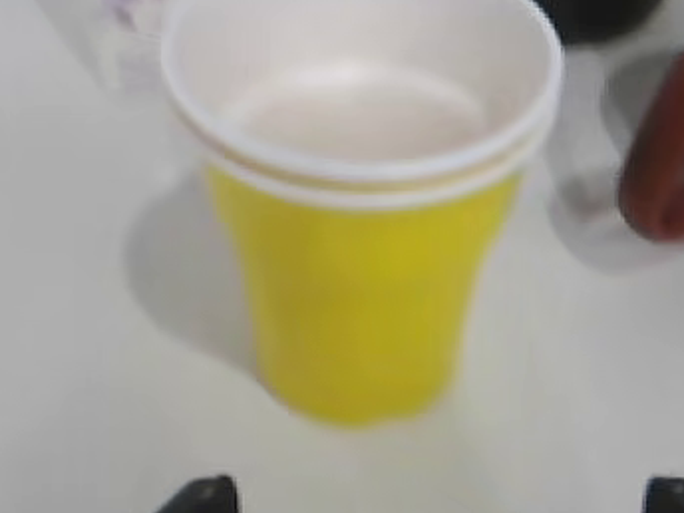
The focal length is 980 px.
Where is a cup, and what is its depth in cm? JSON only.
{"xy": [364, 88], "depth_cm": 20.5}
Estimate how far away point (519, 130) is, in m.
0.163
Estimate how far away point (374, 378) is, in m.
0.202
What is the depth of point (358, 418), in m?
0.212
